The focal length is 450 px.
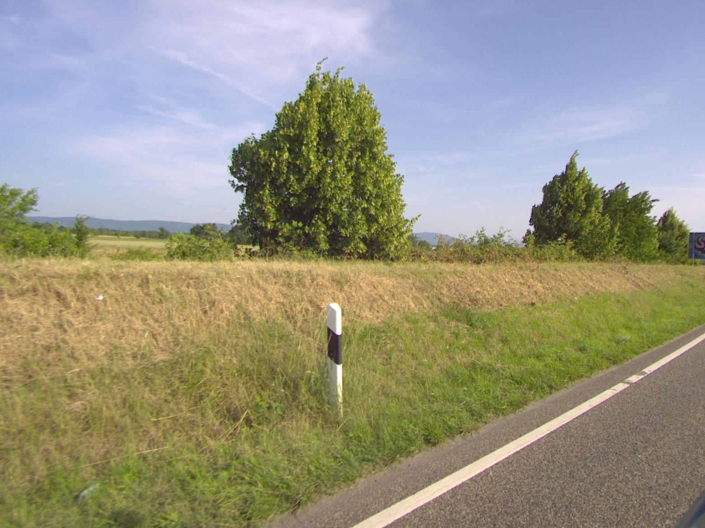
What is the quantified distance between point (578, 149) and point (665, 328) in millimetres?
14150

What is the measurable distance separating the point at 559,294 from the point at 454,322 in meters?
4.33

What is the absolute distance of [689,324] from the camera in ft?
32.6

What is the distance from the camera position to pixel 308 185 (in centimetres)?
926

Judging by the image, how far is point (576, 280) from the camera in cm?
1079

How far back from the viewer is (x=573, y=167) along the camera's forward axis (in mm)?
21017

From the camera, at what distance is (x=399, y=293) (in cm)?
645

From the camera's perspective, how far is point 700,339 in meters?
8.54

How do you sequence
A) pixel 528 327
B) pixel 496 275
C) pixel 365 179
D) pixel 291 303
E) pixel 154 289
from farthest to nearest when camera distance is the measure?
pixel 365 179 > pixel 496 275 > pixel 528 327 > pixel 291 303 > pixel 154 289

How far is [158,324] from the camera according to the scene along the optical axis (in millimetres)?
4054

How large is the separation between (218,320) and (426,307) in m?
3.19

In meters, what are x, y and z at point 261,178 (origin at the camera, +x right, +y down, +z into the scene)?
(-1.97, -1.80, 9.81)

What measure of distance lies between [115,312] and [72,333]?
405mm

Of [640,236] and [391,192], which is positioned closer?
[391,192]

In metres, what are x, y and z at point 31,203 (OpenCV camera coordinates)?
(-19.20, -3.48, 27.48)

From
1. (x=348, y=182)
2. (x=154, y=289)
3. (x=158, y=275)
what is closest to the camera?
(x=154, y=289)

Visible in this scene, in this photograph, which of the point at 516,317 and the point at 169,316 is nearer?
the point at 169,316

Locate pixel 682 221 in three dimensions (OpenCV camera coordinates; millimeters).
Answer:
(32274, -4031, 42851)

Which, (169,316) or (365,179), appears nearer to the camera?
(169,316)

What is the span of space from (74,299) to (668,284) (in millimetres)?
18489

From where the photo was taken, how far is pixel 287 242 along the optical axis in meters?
8.44

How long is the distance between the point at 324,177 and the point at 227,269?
13.3 feet

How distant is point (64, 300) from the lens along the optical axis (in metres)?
3.94
